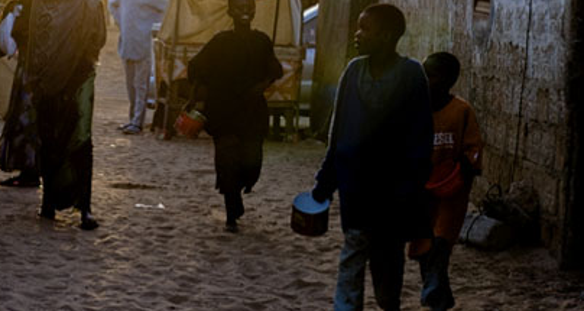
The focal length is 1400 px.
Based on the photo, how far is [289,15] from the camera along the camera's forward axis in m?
14.8

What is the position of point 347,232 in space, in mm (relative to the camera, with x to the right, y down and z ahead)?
(237, 327, 5977)

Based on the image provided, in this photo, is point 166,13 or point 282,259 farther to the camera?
point 166,13

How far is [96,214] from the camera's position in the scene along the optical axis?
9.45 m

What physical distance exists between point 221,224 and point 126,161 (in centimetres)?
321

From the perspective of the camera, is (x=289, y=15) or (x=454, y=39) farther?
(x=289, y=15)

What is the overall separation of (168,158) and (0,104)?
1.78 m

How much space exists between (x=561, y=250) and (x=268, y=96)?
649cm

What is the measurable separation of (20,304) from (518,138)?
3730 mm

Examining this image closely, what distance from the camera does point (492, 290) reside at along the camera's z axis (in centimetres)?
767

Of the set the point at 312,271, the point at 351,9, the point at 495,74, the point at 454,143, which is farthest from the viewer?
the point at 351,9

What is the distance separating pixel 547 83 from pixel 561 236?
1.01m

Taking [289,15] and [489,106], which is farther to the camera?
[289,15]

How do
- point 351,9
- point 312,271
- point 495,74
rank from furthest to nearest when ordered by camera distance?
point 351,9 > point 495,74 > point 312,271

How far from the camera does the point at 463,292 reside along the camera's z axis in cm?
760

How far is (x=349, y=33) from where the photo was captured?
14.2 m

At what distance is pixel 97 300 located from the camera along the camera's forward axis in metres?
6.89

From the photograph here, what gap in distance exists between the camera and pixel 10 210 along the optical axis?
30.3ft

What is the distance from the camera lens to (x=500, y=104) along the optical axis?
370 inches

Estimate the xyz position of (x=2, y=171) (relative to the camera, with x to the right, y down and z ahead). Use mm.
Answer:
(-2195, 121, 10506)

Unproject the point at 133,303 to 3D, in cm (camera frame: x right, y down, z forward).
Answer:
(-78, 73, 691)

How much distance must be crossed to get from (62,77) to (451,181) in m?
2.96

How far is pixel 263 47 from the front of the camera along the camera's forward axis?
9.38 m
